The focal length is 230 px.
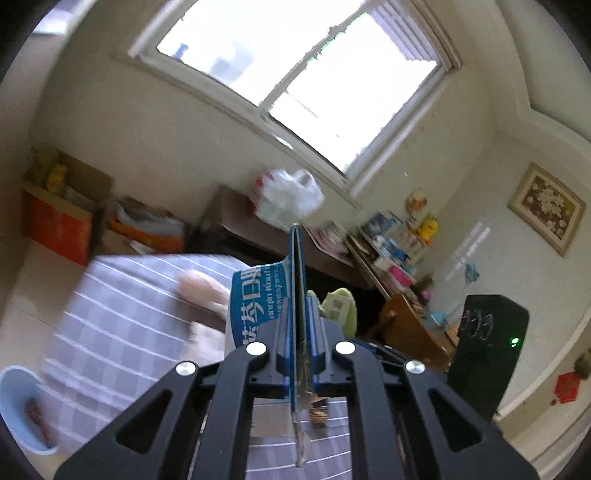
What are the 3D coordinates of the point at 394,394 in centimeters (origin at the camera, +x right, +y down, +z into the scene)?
(3.4, 5.2, 6.2)

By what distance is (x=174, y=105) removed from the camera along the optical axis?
0.723m

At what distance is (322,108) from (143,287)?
120.5 cm

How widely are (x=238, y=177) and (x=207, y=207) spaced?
8.44 inches

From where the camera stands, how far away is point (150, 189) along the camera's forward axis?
0.904 m

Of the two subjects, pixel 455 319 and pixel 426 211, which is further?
pixel 426 211

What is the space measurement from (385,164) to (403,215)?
486mm

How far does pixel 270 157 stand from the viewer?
3.354 feet

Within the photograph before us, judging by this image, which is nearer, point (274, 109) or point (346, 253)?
point (274, 109)

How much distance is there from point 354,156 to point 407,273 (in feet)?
2.852

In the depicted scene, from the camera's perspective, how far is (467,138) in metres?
1.299

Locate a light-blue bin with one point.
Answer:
[22,406]

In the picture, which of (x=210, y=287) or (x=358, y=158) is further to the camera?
(x=358, y=158)

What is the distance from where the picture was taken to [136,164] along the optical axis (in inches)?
31.70

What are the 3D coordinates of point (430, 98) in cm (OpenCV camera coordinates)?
(88.7, -99.1, 108.2)

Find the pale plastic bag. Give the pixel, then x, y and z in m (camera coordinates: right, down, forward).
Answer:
[203, 292], at (-0.136, 0.065, 0.304)

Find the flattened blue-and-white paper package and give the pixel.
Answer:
[259, 295]

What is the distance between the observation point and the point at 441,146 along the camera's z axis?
1288 millimetres

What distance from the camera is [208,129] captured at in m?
0.847

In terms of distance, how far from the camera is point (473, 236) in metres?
1.406
